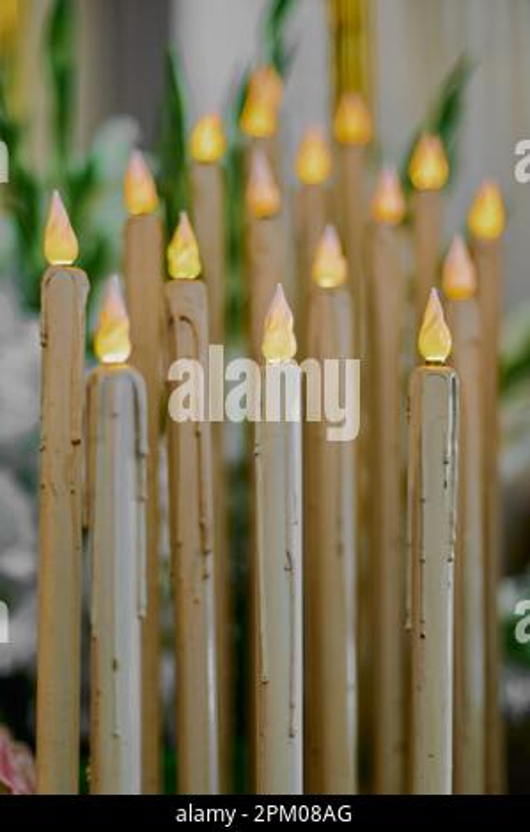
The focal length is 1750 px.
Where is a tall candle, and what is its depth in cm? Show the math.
Location: (151, 374)
Opposite edges: (140, 156), (156, 788)
Size in pixels = sqrt((156 - 140)^2 + (788 - 156)^2) = 632 px
True size ≈ 27.3 cm
Depth = focal length * true size / size in pixels = 1750 * 27.3 / 632 = 75.6 cm
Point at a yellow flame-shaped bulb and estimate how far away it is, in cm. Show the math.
Location: (112, 326)
Opposite edges: (112, 363), (114, 275)
Size in pixels = sqrt((114 - 112)^2 + (363 - 275)^2) = 88 px
True size ≈ 3.4 cm
Depth = focal length * true size / size in pixels = 1750 * 3.4 / 88 = 67.6 cm
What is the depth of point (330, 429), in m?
0.75
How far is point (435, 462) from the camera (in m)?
0.67
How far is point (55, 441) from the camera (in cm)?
66.7
